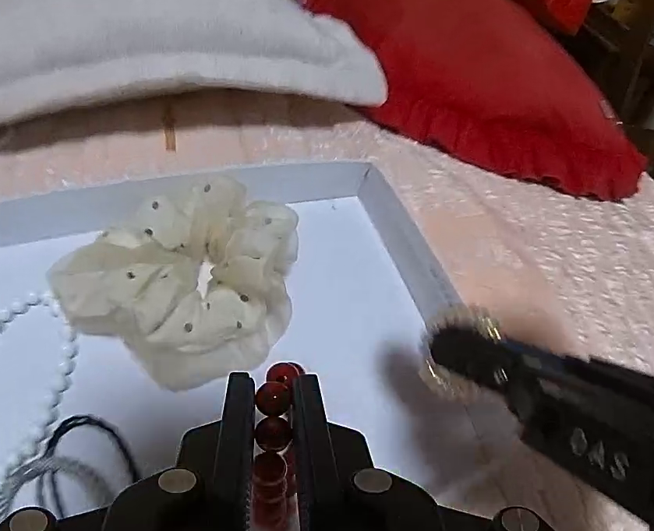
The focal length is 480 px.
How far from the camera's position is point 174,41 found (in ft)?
0.931

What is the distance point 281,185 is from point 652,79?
1.238 meters

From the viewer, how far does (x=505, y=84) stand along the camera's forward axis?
1.320 feet

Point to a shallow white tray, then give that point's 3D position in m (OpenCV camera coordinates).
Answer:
(401, 226), at (0.047, -0.024, 0.300)

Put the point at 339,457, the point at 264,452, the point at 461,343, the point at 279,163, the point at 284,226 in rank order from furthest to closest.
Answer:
the point at 279,163
the point at 284,226
the point at 461,343
the point at 264,452
the point at 339,457

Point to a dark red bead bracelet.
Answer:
(273, 437)

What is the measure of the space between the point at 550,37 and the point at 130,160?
456 millimetres

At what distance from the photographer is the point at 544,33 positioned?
17.73 inches

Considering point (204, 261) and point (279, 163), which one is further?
point (279, 163)

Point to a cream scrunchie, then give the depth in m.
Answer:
(190, 277), 0.225 m

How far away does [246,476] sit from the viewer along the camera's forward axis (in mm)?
79

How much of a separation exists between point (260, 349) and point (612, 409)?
170 mm

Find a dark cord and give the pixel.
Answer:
(77, 461)

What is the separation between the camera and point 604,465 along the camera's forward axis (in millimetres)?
99

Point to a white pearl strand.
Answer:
(3, 383)

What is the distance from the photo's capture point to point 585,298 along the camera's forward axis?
1.108ft

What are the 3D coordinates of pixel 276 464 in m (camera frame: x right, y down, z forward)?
(-0.012, 0.051, 0.116)

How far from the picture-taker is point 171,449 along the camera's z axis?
7.90 inches

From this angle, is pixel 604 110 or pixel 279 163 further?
pixel 604 110

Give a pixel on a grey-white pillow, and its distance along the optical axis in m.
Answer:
(120, 32), 0.269 m

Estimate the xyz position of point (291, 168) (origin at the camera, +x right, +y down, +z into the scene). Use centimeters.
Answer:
(-2.2, -6.1, 29.5)

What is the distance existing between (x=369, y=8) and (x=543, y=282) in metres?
0.313

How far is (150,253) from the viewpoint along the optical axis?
0.222 meters
